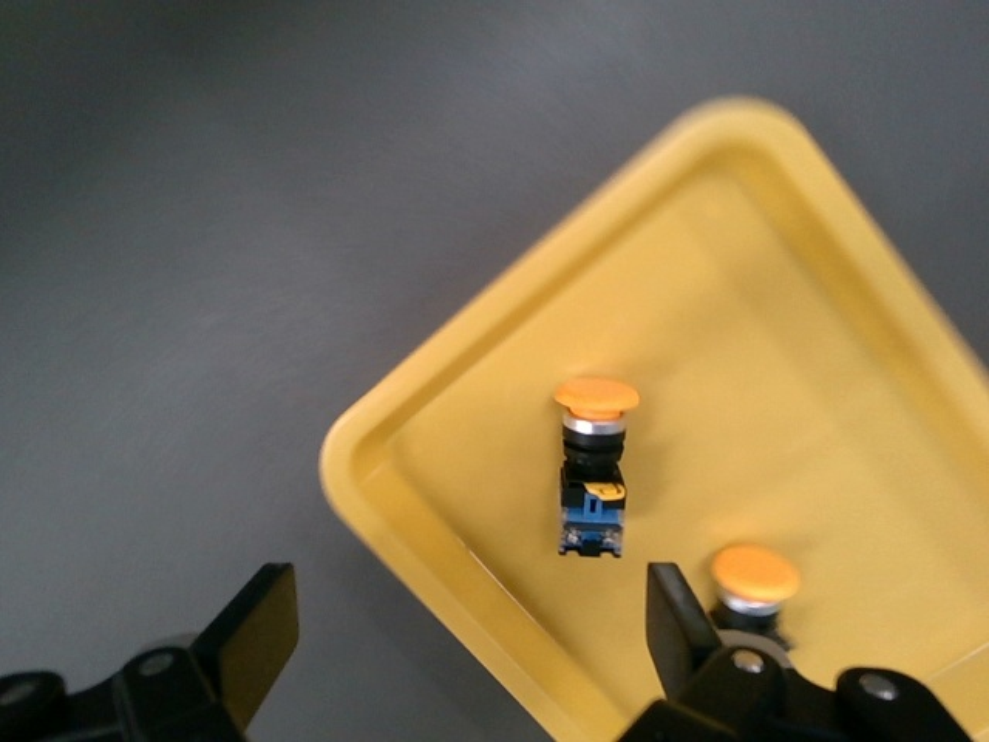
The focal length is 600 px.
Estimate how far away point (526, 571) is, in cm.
32.3
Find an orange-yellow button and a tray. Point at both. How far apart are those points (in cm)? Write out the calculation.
Orange-yellow button: pixel (753, 572), depth: about 29.5 cm
Tray: pixel (808, 424), depth: about 29.5 cm
Offset in the image plane: about 7.9 cm
Depth offset = 29.5 - 29.5 = 0.0 cm
Distance = sqrt(offset in the image plane^2 + depth offset^2) = sqrt(7.9^2 + 0.0^2) = 7.9 cm
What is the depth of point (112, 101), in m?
0.29
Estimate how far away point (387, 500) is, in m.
0.30
